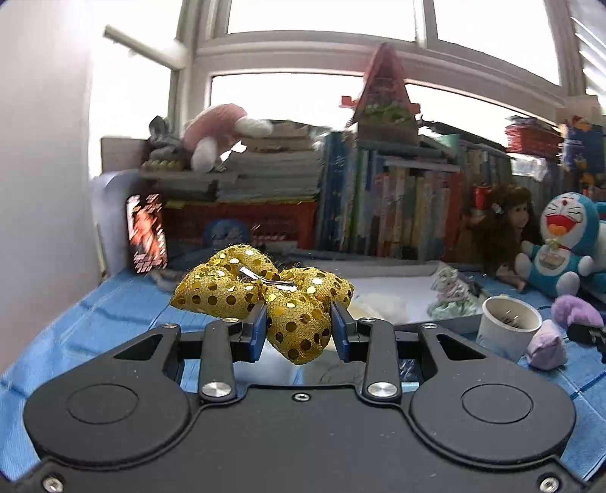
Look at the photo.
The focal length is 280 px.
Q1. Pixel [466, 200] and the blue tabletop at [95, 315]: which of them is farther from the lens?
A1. Pixel [466, 200] is further.

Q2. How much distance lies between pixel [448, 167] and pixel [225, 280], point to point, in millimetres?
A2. About 628 mm apart.

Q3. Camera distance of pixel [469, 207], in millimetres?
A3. I'd estimate 633 mm.

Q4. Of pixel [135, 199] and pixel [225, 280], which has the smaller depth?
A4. Closer: pixel [225, 280]

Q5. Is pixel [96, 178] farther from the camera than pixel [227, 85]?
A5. no

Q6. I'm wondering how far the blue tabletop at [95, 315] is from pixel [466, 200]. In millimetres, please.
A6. That's roughly 818 mm.

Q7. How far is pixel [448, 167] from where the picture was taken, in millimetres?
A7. It's roughly 607 mm from the lens.

